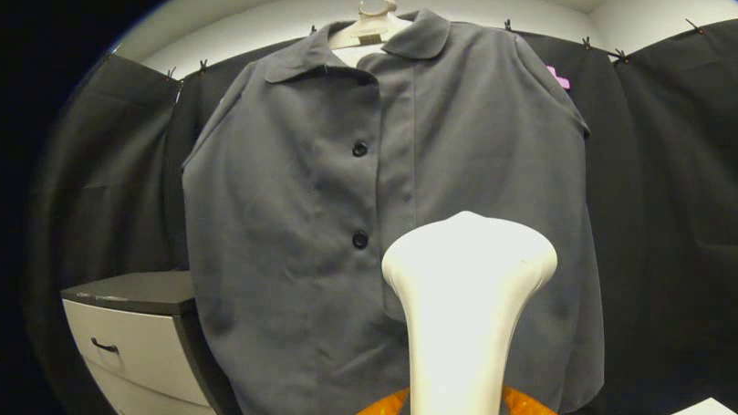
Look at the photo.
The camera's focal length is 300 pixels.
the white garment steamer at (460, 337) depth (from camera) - 4.2 in
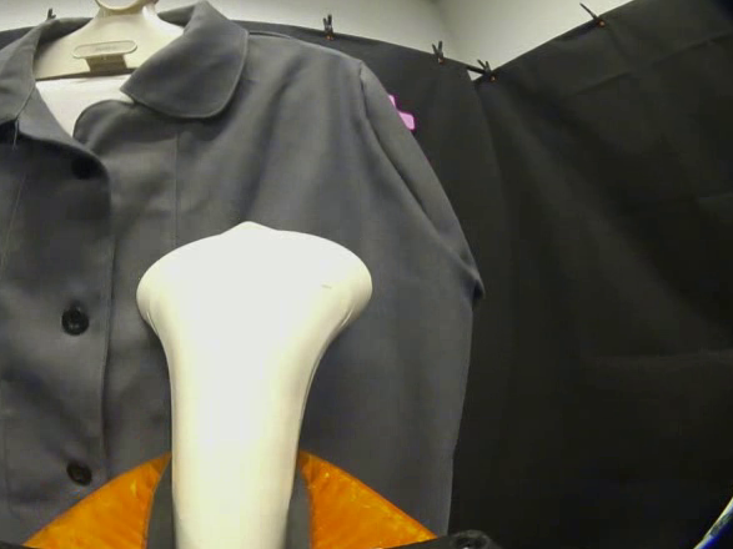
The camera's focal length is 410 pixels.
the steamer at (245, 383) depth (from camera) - 4.6 in
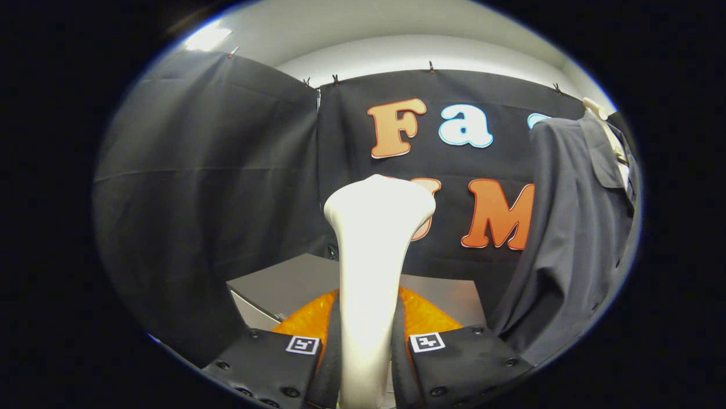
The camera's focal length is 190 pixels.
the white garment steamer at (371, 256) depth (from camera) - 4.8 in
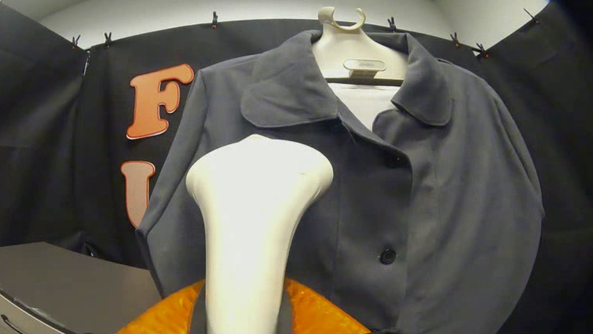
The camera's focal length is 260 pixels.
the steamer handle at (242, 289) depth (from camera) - 4.0 in
